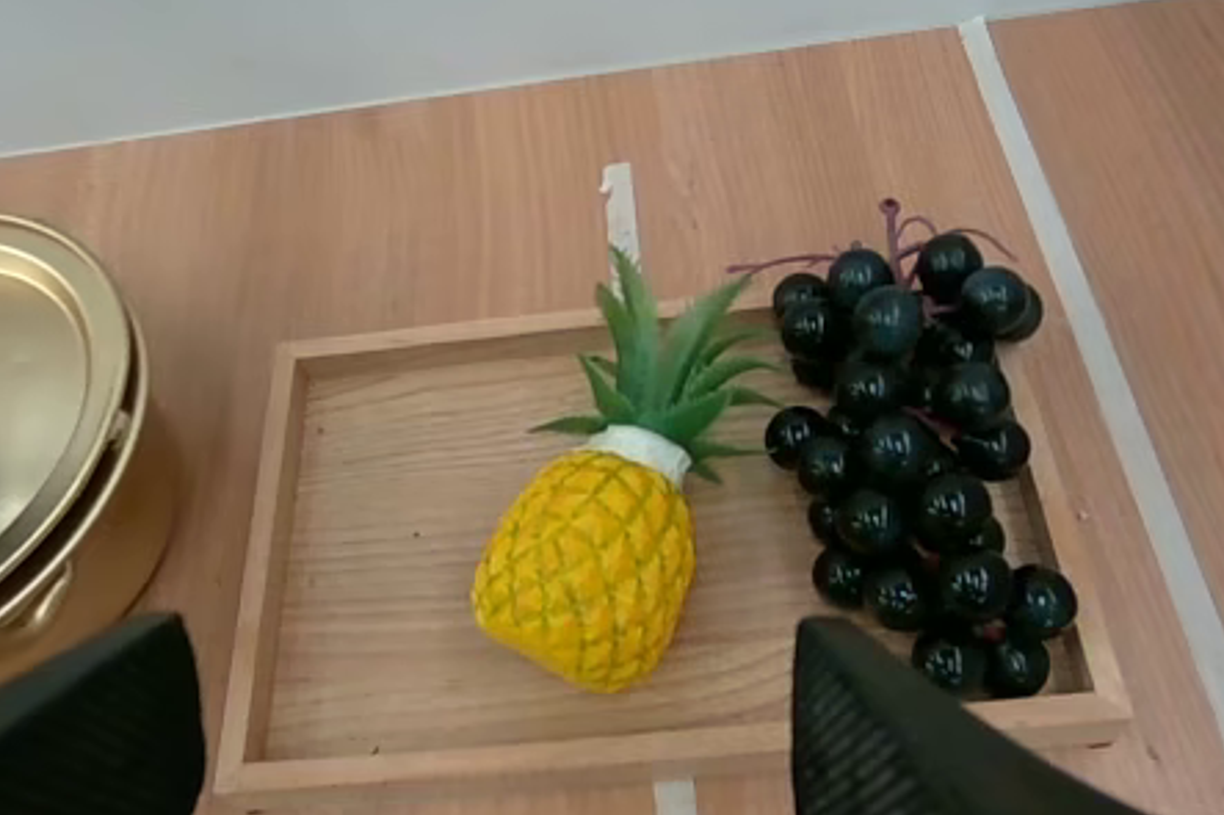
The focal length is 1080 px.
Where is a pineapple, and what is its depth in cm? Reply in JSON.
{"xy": [587, 570], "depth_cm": 29.0}
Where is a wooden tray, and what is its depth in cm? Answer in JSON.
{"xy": [366, 686], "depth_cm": 33.8}
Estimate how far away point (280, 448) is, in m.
0.372
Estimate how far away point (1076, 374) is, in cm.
37.7
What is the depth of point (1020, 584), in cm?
29.7
